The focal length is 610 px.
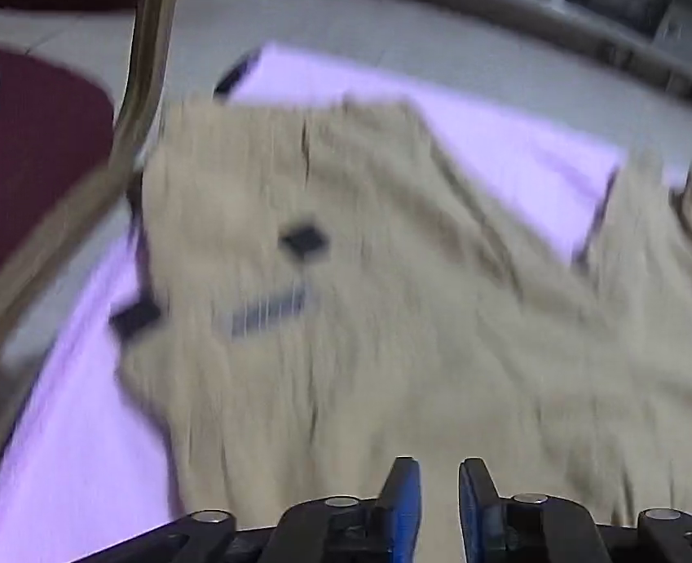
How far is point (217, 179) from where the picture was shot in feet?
1.327

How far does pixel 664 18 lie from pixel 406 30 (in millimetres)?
1061

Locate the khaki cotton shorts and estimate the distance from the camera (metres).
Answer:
(517, 359), 0.341 metres

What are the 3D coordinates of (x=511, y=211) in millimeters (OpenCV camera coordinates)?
(126, -55, 448)

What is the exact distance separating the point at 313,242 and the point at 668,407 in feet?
0.820

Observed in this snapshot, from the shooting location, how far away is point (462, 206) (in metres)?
0.440

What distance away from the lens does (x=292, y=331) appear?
32.5 centimetres

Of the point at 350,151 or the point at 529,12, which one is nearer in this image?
the point at 350,151

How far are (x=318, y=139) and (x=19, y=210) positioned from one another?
0.236 metres

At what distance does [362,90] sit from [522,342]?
0.320 m

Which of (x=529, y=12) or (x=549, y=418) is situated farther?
(x=529, y=12)

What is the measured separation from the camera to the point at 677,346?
37.8cm

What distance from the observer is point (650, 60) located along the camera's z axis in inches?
84.36

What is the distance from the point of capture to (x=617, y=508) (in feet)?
0.898

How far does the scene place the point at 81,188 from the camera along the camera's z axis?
0.359m

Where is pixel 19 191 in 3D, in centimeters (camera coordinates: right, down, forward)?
(-19.4, -5.5, 31.4)

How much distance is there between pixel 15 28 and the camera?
1.477 meters

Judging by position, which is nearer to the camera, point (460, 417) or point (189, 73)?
point (460, 417)
